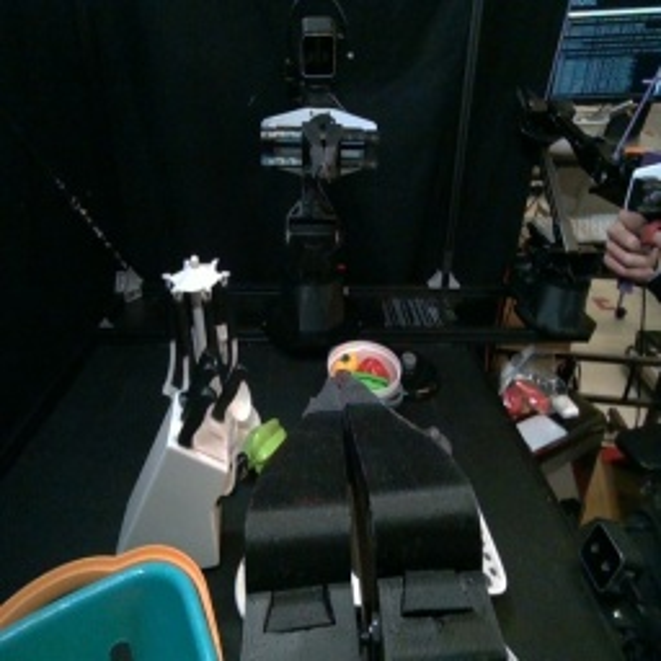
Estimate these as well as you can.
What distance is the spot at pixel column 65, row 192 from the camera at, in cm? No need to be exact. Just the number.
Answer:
72
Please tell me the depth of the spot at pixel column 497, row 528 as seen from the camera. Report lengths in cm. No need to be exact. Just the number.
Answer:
51
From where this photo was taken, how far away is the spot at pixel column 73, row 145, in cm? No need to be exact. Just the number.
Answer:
74
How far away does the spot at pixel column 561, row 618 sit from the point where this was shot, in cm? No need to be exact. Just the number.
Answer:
43
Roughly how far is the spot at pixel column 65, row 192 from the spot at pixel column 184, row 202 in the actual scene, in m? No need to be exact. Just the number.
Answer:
0.23
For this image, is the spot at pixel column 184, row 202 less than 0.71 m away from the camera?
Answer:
Nope
